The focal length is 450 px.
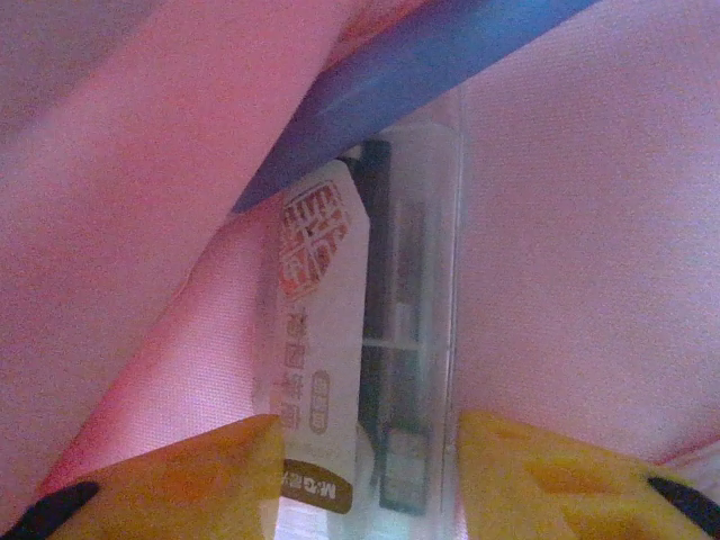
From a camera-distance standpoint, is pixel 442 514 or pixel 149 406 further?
pixel 149 406

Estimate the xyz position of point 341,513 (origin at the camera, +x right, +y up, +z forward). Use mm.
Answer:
(-4, -50, 92)

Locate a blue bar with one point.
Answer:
(428, 57)

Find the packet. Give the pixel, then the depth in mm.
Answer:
(433, 281), 101 mm

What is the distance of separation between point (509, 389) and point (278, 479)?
50 mm

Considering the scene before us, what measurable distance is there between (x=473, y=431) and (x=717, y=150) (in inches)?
2.72

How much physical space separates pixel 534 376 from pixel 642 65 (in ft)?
0.213

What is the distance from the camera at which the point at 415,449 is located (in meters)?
0.092

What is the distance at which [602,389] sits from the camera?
0.087m

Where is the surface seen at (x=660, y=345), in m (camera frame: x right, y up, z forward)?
(0.058, -0.014, 0.084)

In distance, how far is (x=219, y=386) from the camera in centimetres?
11.2

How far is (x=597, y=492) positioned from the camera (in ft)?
0.213

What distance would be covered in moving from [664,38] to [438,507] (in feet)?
0.336

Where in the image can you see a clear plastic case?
(383,339)

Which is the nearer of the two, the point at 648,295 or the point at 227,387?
the point at 648,295

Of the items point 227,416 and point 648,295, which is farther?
point 227,416

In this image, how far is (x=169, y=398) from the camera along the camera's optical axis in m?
0.115

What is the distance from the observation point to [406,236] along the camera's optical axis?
10.2 centimetres

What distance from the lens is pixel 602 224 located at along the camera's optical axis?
8.9 cm

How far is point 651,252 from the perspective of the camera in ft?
0.280
